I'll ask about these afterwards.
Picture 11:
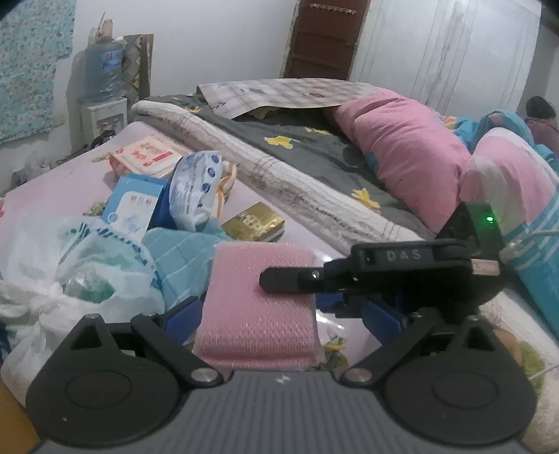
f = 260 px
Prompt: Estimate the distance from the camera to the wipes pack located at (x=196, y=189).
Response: 317 millimeters.

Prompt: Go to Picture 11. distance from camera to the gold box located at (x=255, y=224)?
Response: 342 millimeters.

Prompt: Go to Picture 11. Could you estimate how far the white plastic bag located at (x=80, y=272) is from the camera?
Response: 168 millimeters.

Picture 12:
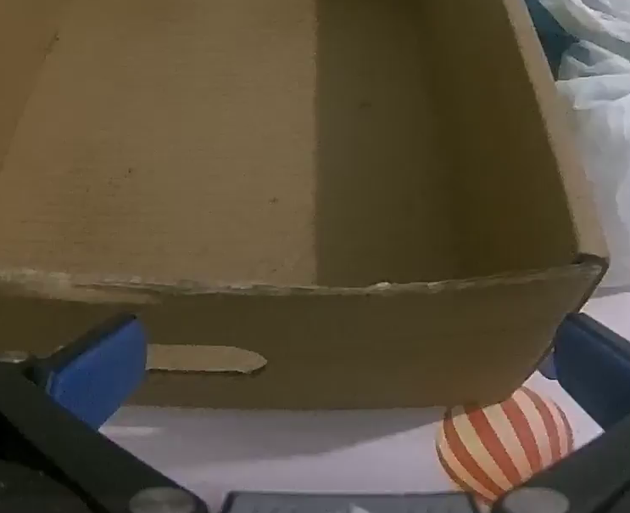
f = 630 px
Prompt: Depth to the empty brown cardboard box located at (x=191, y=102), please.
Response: 365 millimeters.

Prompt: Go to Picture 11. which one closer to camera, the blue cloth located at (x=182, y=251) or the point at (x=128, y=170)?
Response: The blue cloth located at (x=182, y=251).

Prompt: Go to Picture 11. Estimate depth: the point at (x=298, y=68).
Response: 2467 millimeters.

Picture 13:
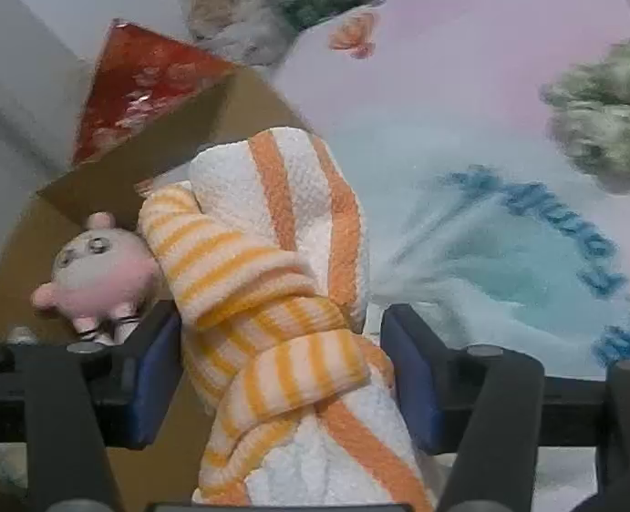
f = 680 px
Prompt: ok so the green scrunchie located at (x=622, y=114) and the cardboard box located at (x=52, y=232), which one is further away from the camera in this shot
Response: The cardboard box.

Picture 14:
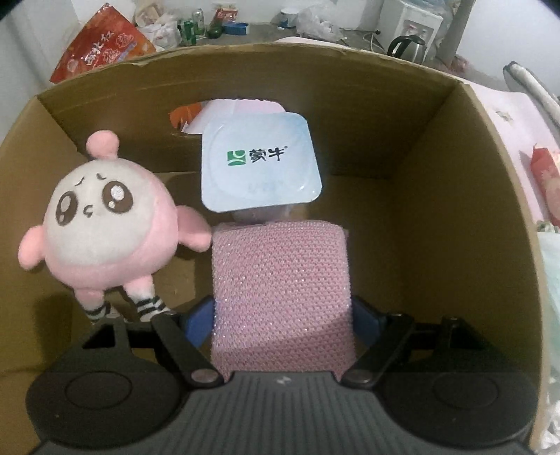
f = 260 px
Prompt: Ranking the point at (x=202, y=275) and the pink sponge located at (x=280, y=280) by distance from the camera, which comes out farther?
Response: The point at (x=202, y=275).

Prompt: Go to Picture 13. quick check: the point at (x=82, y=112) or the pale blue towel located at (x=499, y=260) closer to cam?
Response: The pale blue towel located at (x=499, y=260).

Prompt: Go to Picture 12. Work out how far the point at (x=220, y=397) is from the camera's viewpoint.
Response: 258 millimeters.

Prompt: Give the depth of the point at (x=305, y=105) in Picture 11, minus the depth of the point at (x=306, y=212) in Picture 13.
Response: 538 millimeters.

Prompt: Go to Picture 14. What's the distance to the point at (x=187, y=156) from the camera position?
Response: 181 millimeters.

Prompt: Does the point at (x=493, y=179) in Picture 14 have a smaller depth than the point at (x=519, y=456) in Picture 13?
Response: No.

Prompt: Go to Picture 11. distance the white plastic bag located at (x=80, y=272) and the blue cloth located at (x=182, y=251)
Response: 117 millimeters.

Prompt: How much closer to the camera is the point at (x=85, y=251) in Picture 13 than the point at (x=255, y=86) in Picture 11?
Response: 174 millimeters.

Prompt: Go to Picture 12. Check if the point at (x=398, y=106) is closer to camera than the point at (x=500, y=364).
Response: No.

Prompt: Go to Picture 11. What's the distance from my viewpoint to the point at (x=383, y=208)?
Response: 458 millimeters.

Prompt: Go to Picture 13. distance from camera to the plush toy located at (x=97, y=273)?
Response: 567 millimeters.

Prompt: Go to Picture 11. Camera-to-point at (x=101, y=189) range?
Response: 396 millimeters.

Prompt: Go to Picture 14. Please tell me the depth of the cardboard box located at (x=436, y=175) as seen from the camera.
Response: 142 millimeters.

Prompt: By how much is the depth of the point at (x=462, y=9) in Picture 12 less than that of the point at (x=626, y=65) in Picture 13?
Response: 60 millimeters.

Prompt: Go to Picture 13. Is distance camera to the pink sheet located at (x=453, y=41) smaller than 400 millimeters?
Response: No.

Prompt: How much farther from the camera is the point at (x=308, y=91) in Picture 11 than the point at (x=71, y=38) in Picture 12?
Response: 417 millimeters.

